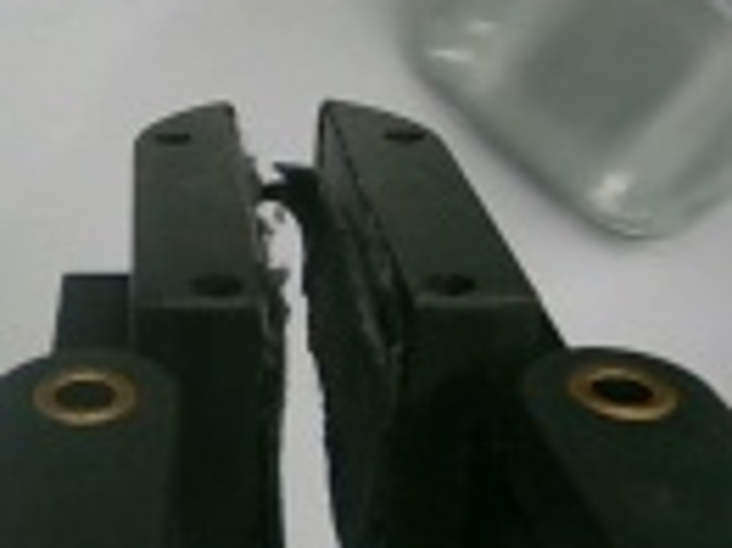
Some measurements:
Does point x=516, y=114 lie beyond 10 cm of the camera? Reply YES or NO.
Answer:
YES.
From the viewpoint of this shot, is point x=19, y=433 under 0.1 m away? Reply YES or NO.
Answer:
YES.
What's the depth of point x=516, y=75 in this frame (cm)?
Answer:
Approx. 24.1 cm.
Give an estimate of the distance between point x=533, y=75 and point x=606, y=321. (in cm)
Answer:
Approx. 5.0 cm.
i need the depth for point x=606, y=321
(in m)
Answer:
Approx. 0.246 m.
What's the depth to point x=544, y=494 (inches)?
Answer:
Approx. 2.8 in.
